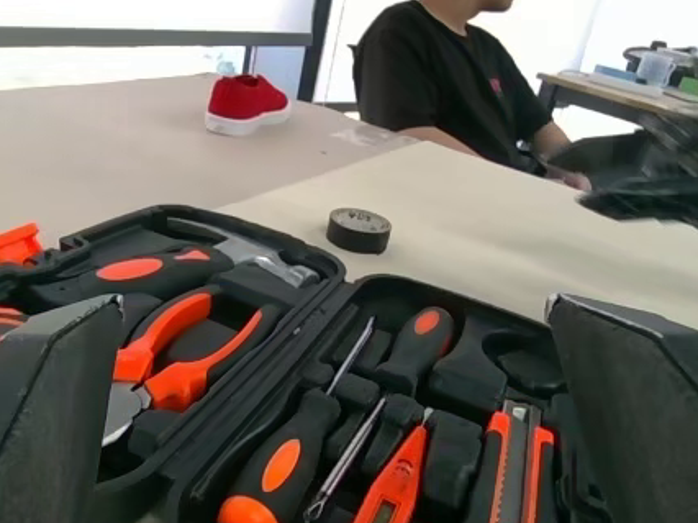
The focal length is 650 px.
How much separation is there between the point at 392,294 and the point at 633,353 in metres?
0.30

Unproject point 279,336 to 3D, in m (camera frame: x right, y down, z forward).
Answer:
(-0.032, 0.035, 0.294)

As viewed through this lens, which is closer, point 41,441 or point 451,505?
point 41,441

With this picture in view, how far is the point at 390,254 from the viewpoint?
495mm

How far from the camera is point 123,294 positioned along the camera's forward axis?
29.8 centimetres

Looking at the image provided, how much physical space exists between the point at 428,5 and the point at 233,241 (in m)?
0.96

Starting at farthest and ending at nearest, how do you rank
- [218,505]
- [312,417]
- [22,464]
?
[312,417], [218,505], [22,464]

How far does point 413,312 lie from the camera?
37.5 centimetres

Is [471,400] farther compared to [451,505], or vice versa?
[471,400]

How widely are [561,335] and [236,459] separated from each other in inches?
6.08

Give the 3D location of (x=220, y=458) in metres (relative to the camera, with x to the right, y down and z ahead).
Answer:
(-0.045, 0.069, 0.220)

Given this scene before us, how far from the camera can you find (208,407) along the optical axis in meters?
0.24

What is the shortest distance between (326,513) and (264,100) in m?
0.61

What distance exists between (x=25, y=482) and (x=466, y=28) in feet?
4.29

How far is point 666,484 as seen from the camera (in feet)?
0.25

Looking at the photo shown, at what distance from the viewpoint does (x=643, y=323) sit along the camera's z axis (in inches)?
3.34

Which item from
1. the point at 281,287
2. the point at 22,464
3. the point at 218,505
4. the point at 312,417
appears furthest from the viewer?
the point at 281,287

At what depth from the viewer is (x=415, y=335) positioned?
33.3 cm

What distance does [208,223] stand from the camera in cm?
41.5

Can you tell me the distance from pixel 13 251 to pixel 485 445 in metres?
0.25

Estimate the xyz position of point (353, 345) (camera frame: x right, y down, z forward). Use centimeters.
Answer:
(0.2, 4.2, 32.4)

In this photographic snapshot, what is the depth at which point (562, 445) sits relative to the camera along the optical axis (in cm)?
28.3

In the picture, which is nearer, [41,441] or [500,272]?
[41,441]
